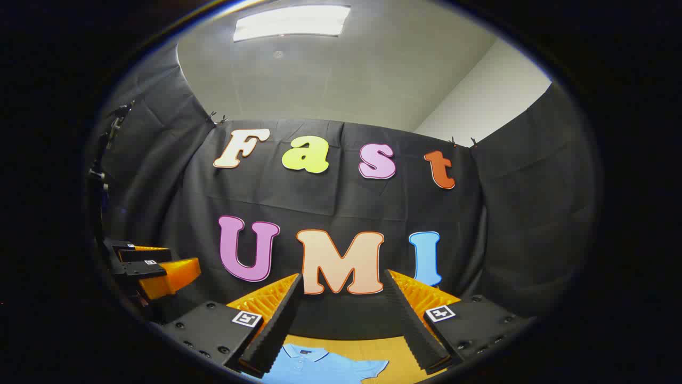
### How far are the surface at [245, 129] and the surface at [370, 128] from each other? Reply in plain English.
Straight-line distance, the surface at [245, 129] to the surface at [370, 128]: 16.0 in.

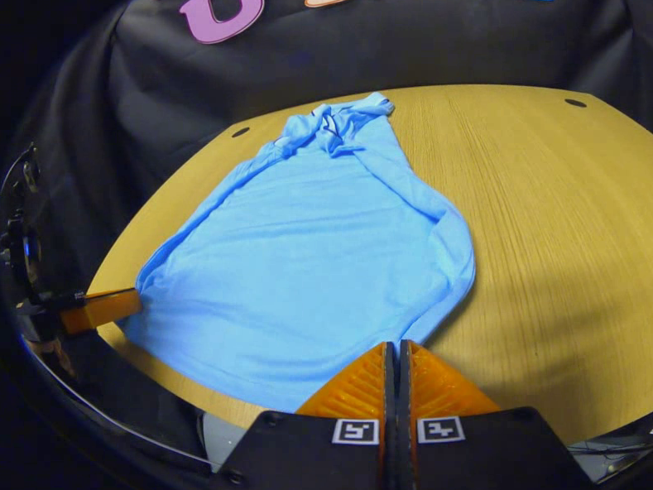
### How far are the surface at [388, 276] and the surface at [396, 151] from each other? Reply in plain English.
Straight-line distance, the surface at [388, 276] to the surface at [396, 151]: 7.8 in.

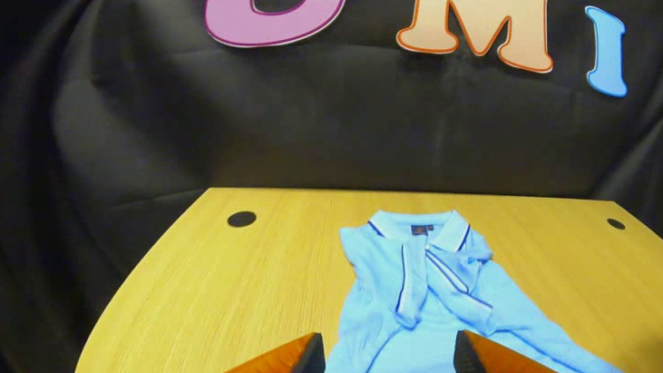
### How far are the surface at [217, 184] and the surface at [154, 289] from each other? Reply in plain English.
Straight-line distance, the surface at [217, 184] to the surface at [154, 289]: 13.1 in.

